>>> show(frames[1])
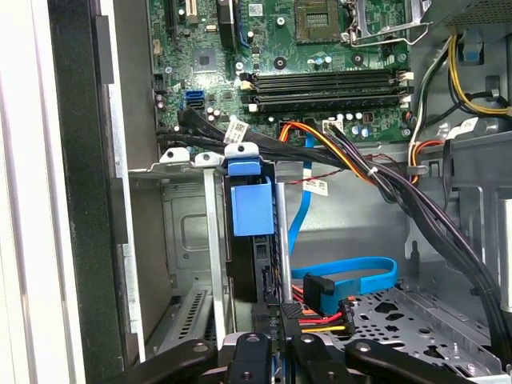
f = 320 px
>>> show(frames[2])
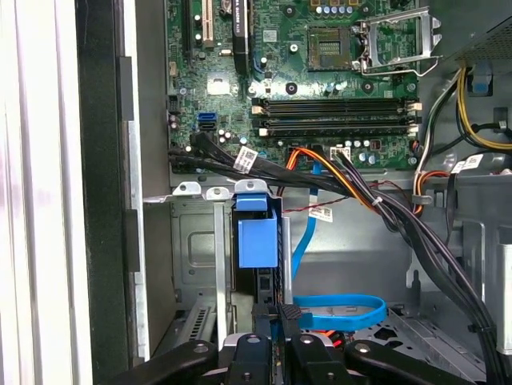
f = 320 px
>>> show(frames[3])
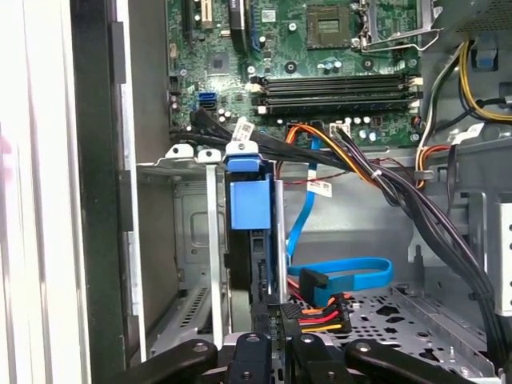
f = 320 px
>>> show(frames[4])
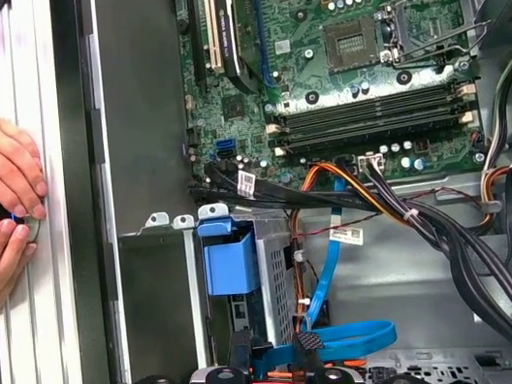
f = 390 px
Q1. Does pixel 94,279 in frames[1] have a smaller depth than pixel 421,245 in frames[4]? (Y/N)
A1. Y

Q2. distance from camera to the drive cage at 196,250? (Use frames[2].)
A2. around 32.5 centimeters

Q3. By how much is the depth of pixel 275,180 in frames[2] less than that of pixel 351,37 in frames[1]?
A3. 4.9 centimeters

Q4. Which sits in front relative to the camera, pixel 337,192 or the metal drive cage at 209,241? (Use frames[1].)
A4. the metal drive cage at 209,241

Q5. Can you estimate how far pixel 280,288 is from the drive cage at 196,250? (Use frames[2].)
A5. around 16.0 centimeters

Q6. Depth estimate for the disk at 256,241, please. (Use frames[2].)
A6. around 17.2 centimeters

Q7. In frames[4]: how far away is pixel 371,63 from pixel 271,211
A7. around 15.2 centimeters

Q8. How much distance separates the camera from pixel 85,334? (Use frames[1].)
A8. around 14.7 centimeters

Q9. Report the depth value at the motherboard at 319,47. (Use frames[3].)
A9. around 30.6 centimeters

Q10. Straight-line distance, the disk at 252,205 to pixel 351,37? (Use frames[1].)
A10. around 22.6 centimeters

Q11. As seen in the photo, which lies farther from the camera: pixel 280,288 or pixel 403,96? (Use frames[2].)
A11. pixel 403,96

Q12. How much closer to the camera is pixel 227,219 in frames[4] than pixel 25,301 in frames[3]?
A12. 13.8 centimeters

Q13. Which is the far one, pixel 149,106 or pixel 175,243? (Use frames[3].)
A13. pixel 175,243

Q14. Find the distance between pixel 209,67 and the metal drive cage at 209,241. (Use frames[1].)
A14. around 19.6 centimeters

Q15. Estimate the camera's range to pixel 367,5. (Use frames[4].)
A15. around 32.5 centimeters

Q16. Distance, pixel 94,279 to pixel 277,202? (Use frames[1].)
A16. around 9.8 centimeters

